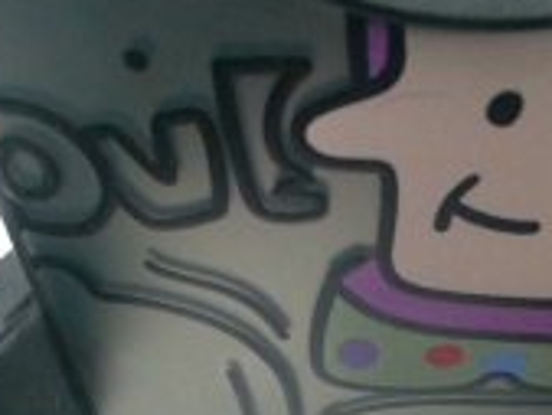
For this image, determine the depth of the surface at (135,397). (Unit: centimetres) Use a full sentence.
The surface at (135,397) appears at a camera distance of 7.3 centimetres.
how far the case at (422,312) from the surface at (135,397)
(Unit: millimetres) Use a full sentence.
The segment joining the case at (422,312) and the surface at (135,397) has a length of 32 millimetres.
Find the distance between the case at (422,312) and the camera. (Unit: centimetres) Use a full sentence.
The case at (422,312) lies at roughly 5.9 centimetres from the camera.
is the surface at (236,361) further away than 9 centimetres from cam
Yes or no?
No.
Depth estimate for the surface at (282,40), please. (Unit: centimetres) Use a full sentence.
Relative to the camera, the surface at (282,40) sits at a depth of 4.5 centimetres.
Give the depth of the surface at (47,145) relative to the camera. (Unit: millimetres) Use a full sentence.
The z-distance from the camera to the surface at (47,145) is 54 millimetres.
